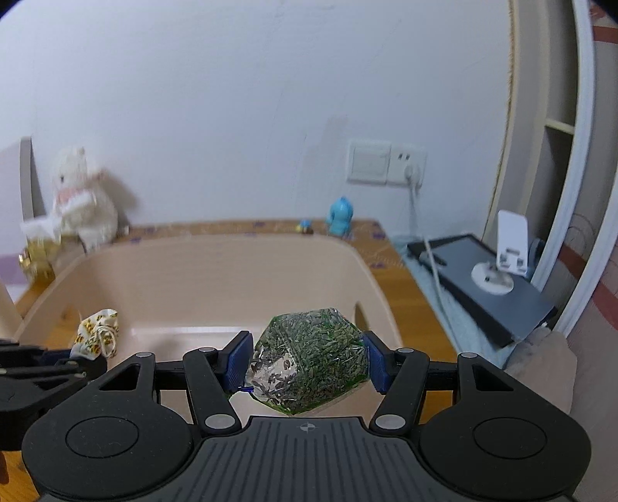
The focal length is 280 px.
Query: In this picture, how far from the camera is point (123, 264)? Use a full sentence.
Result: The range from the camera to point (123, 264) is 10.7 inches.
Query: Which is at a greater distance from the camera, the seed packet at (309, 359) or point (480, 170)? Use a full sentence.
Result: Between the seed packet at (309, 359) and point (480, 170), the more distant from the lens is point (480, 170).
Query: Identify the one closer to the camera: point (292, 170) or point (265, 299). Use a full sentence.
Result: Of point (292, 170) and point (265, 299), the shallower in depth is point (265, 299).
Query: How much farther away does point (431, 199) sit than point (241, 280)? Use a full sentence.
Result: From the camera, point (431, 199) is more distant than point (241, 280) by 12.3 inches.
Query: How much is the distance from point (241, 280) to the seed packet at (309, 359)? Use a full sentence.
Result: The Euclidean distance from point (241, 280) to the seed packet at (309, 359) measures 7.8 inches.
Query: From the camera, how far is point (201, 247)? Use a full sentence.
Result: Along the camera's viewing axis, point (201, 247) is 10.8 inches out.
